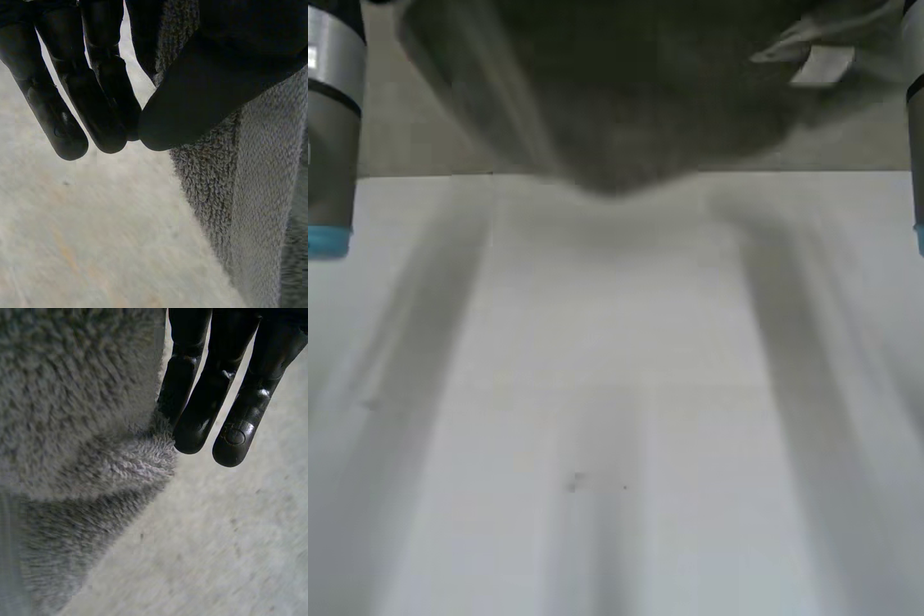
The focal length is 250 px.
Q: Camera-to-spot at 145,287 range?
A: 0.492 m.
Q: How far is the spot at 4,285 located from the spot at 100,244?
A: It comes to 0.220 m.
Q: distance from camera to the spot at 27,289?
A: Roughly 0.501 m from the viewpoint.
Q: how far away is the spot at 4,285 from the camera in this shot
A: It's roughly 0.507 m from the lens.
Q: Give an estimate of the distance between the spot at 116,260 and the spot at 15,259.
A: Close to 0.229 m.
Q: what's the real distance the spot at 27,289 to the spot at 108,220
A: Looks like 0.215 m.
